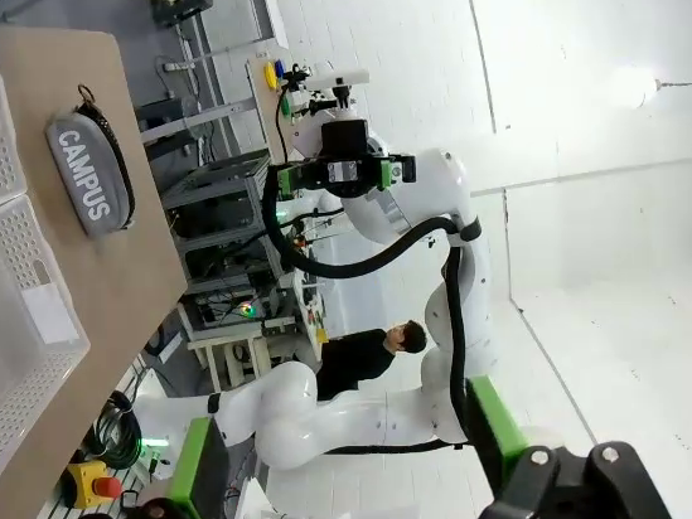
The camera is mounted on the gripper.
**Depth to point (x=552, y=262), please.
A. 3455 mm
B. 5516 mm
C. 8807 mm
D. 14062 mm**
A.

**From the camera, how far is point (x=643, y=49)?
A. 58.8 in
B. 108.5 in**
B.

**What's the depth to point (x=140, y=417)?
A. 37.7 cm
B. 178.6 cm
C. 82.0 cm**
C.

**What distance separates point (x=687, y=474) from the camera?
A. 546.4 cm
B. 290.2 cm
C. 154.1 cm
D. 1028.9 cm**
C.

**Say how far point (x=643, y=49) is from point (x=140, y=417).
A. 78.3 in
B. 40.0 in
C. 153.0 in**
C.

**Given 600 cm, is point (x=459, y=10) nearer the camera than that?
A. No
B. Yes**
B.

